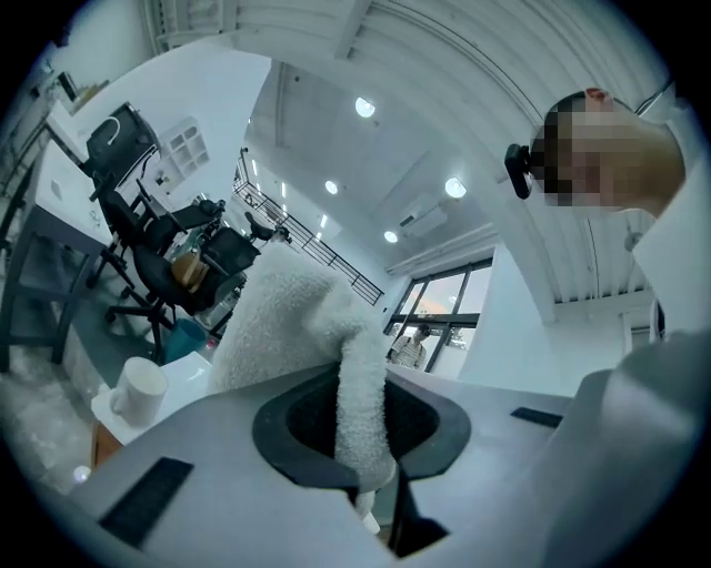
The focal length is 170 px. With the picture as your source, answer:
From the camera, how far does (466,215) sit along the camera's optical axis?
12.543ft

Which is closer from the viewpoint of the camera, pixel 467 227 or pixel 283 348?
pixel 283 348

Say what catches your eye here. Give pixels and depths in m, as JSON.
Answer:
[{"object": "white fluffy cloth", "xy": [291, 321], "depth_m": 0.080}]

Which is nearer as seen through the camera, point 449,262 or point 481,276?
point 481,276

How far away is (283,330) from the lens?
79mm

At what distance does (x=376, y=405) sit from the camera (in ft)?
0.226

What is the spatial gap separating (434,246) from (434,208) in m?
1.428

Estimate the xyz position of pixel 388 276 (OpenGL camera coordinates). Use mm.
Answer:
(1408, 231, -7157)

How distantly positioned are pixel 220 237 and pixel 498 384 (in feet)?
12.744

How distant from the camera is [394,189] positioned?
4.280m

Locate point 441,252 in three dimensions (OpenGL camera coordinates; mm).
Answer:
(2775, 965, -5038)

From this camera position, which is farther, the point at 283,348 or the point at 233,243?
the point at 233,243

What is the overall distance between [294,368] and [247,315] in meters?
0.040

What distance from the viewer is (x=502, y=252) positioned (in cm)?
326.4

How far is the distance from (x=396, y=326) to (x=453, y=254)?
3008 millimetres

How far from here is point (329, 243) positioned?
6509 mm

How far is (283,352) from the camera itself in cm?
8.1

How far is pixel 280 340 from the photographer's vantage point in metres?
0.079
